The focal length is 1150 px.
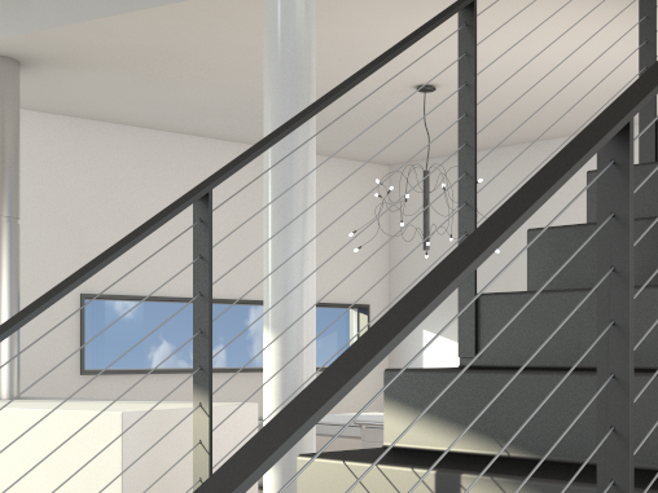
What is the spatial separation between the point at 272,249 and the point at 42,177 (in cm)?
277

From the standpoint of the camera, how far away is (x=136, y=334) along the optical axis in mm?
6045

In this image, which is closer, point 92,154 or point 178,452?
point 178,452

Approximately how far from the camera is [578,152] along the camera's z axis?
139 cm

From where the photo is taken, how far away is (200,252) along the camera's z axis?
2087 mm

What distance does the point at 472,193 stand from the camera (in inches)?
102

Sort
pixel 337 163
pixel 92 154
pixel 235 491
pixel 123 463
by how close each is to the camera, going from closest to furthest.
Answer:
pixel 235 491
pixel 123 463
pixel 92 154
pixel 337 163

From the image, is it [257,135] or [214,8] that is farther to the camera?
[257,135]

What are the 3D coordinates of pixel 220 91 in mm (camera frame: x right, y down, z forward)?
(-484, -691, 5221)

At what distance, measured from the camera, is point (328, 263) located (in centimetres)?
689

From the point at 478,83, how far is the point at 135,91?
60.0 inches

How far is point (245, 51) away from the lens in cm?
454

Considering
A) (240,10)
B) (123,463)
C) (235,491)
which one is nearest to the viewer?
(235,491)

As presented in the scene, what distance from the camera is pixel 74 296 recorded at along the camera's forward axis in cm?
571

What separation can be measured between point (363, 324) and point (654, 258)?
463 centimetres

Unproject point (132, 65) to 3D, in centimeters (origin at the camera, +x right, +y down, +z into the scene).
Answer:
(-80, -73, 476)

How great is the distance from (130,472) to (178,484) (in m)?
0.25

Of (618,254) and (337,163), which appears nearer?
(618,254)

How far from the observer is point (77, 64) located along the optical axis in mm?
4738

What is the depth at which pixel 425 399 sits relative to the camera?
7.64 feet

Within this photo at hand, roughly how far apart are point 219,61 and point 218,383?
7.15ft

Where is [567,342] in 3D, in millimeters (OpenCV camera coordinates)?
(495, 199, 2375)

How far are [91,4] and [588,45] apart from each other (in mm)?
1860
